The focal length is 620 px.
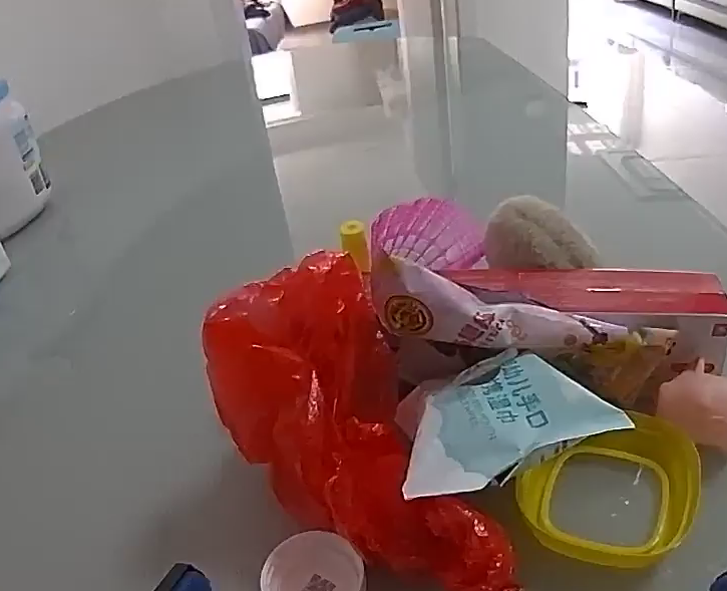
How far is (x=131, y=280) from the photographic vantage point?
44.3 cm

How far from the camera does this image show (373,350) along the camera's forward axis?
24.0 centimetres

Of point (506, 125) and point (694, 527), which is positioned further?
point (506, 125)

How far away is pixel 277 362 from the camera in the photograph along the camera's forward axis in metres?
0.208

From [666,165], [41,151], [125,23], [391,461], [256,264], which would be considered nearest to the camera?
[391,461]

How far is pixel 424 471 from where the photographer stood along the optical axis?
192 mm

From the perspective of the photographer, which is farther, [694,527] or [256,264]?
[256,264]

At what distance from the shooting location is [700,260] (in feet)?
1.169

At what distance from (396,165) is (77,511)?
15.06 inches

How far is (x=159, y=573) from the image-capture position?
23.2cm

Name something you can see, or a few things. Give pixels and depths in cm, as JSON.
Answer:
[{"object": "red plastic bag", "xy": [325, 419], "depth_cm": 21.6}, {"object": "pink pig toy", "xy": [711, 404], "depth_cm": 22.6}, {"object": "white cap", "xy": [315, 582], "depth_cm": 21.9}, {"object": "snack wrapper", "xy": [490, 329], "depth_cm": 22.5}, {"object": "blue wet-wipe packet", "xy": [495, 419], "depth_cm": 20.0}, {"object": "pink box", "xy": [611, 299], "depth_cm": 25.1}]

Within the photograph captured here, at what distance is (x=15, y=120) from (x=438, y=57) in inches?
23.19

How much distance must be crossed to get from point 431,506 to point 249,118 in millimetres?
644

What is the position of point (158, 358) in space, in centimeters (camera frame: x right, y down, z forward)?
(-12.4, 3.4, 35.6)

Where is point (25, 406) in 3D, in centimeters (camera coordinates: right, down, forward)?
(-21.8, 6.0, 34.5)

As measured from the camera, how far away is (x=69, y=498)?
0.903 feet

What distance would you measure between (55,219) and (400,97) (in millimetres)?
410

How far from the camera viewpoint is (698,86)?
3.068 metres
